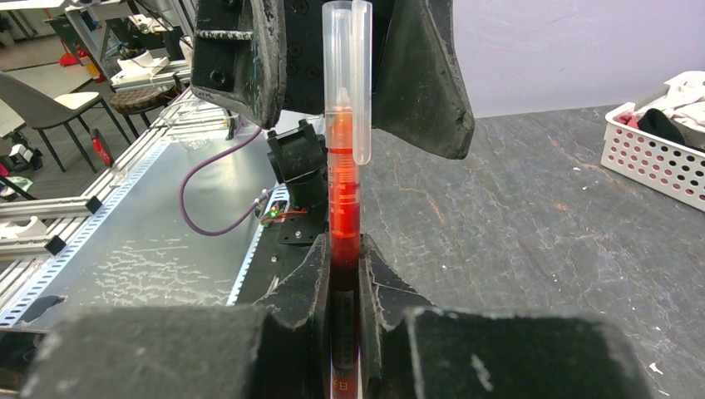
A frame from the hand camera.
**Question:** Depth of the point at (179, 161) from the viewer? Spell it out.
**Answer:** eighty-one centimetres

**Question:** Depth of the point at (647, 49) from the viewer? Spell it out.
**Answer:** sixty-eight centimetres

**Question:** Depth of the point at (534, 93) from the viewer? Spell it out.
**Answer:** seventy-six centimetres

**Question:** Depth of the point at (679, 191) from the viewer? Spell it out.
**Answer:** forty-eight centimetres

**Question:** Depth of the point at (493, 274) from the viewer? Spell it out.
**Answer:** forty-five centimetres

